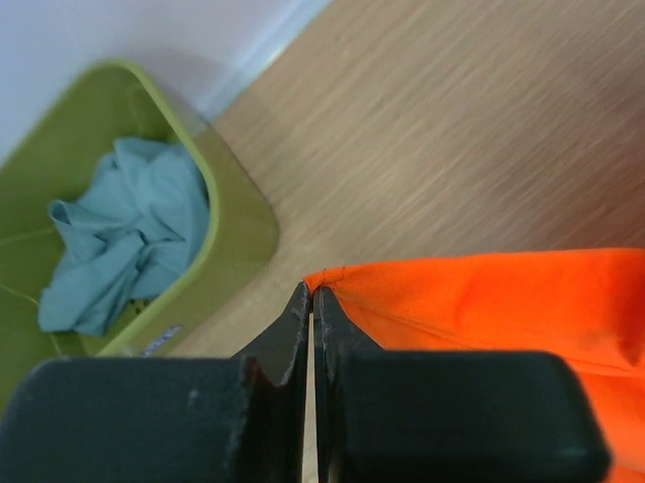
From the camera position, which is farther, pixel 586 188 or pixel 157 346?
pixel 157 346

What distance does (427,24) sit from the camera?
0.473 metres

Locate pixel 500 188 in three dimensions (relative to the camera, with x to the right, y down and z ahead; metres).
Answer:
(0.193, -0.060, 0.431)

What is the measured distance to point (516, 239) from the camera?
421 mm

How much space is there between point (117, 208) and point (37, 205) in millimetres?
118

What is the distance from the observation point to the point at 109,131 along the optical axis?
0.486 m

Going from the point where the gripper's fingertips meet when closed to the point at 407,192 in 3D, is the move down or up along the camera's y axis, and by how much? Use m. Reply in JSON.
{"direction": "up", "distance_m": 0.078}

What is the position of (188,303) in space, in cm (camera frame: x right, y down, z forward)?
(-13.5, 6.0, 39.7)

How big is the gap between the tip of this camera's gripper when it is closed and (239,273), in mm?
299

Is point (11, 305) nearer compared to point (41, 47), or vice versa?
point (41, 47)

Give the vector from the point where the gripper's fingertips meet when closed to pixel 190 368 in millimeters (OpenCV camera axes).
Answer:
(-8, -8, -116)

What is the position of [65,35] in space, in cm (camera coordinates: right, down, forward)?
(-26.3, -21.2, 39.7)

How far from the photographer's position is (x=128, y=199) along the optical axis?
49.1 centimetres

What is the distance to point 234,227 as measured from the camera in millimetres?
377

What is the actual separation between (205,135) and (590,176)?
41.6cm

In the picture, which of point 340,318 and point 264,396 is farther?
point 340,318

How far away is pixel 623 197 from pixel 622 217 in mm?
20

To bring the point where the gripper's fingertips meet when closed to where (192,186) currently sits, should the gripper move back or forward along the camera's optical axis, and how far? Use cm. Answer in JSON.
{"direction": "forward", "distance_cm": 27.5}

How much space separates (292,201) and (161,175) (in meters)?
0.158

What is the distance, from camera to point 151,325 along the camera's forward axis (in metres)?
0.375

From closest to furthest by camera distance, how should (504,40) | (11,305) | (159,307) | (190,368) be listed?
(190,368) → (159,307) → (504,40) → (11,305)

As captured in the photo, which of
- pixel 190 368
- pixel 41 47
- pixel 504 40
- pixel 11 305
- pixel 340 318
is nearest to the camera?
pixel 190 368

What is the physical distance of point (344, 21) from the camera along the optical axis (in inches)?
20.03

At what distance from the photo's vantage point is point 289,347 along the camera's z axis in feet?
0.287

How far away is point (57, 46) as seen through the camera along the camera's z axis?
0.401m

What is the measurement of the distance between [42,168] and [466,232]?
1.675ft

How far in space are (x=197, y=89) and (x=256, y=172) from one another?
151 millimetres
